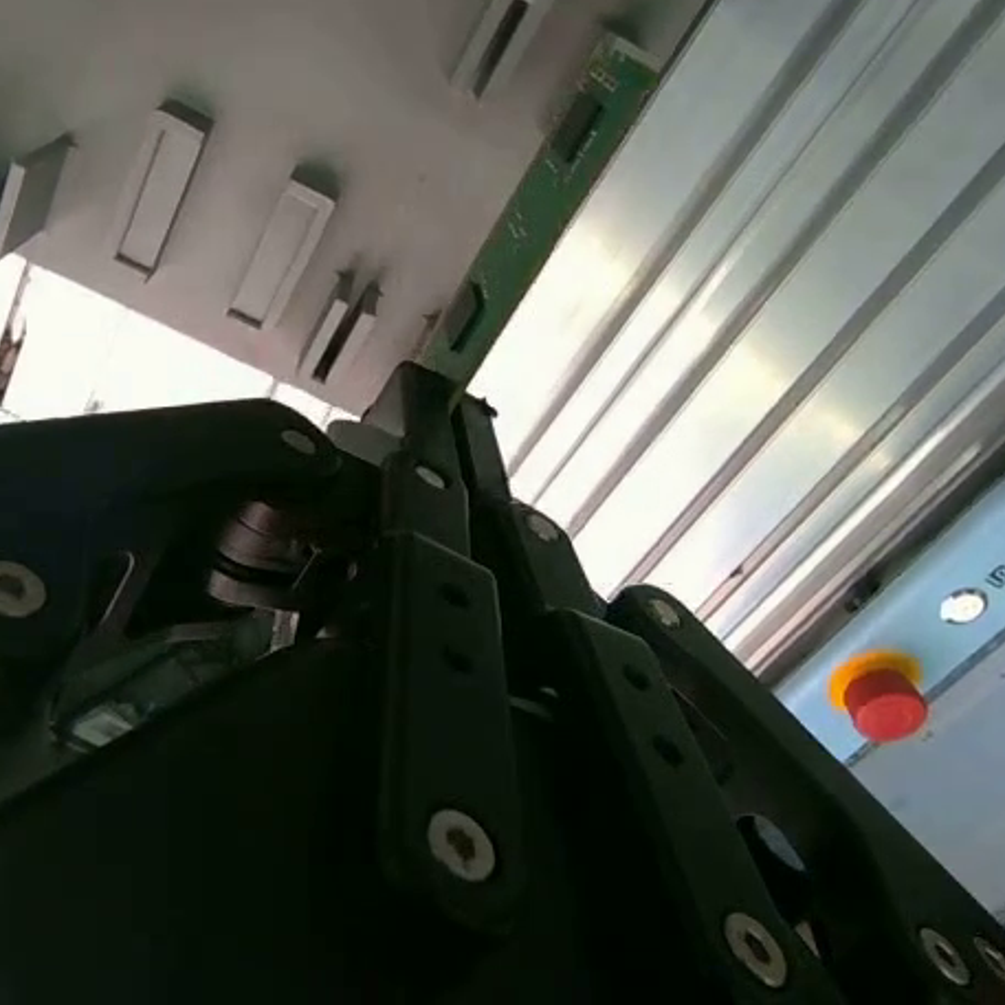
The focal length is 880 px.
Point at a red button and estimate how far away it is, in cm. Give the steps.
Position in the image: (889, 709)
Opposite edges: (866, 674), (905, 738)
Span in the image = √((905 - 866)² + (738 - 674)²) = 75 px
Physical span ≈ 3.0 cm
Distance = focal length × physical span / span in the image = 880 × 3.0 / 75 = 35.2 cm
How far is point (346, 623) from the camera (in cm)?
9.8
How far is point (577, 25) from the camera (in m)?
0.267
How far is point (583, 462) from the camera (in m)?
0.357
